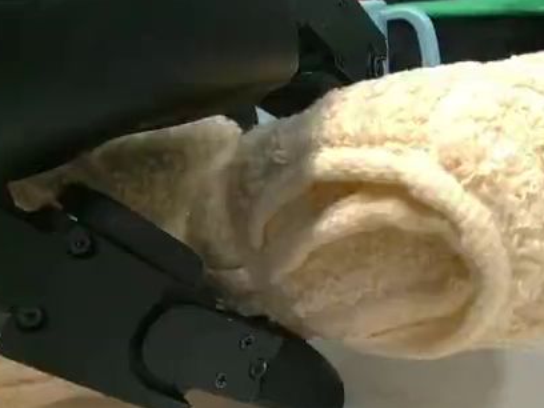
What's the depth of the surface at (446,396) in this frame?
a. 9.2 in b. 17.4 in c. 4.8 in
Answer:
c
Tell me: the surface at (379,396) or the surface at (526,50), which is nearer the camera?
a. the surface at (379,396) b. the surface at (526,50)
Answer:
a
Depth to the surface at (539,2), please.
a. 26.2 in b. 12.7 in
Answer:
a
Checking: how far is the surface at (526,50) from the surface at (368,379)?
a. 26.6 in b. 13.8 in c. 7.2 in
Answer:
a
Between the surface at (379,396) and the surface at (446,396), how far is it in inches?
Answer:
0.6 in.
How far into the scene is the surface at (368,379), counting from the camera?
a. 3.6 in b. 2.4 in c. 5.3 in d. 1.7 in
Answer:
c
